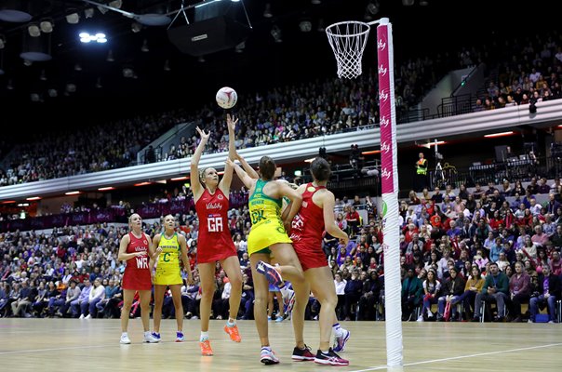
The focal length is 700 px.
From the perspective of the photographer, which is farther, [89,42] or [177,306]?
[89,42]

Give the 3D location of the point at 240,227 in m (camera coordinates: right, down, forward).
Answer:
(-1.43, 1.47, 24.80)

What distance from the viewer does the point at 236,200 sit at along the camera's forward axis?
98.5 feet

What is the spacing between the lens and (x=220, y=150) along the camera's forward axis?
115 ft

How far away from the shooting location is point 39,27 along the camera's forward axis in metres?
26.8

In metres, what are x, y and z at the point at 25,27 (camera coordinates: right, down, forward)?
(-9.96, -6.19, 27.30)

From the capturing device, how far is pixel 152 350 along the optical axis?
8.76 meters

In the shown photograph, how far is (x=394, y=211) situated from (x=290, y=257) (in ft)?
3.58

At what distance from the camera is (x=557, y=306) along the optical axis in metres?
14.9

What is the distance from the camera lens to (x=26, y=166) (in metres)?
44.7

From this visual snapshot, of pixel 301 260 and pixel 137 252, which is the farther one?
pixel 137 252

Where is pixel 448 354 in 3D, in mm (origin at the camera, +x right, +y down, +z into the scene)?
(1765, 1775, 7355)

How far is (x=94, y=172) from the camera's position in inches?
1574

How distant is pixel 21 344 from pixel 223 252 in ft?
12.7

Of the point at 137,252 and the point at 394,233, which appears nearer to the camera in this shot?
the point at 394,233

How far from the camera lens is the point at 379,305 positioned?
17.5 meters

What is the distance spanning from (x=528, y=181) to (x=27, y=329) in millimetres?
15836

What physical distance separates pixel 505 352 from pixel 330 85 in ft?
91.1

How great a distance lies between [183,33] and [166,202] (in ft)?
38.2

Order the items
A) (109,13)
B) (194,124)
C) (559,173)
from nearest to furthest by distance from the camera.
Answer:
(559,173) → (109,13) → (194,124)

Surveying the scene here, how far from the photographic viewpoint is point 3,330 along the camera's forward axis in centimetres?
1484

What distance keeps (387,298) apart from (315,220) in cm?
108

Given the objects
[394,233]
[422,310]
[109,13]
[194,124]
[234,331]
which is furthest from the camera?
[194,124]
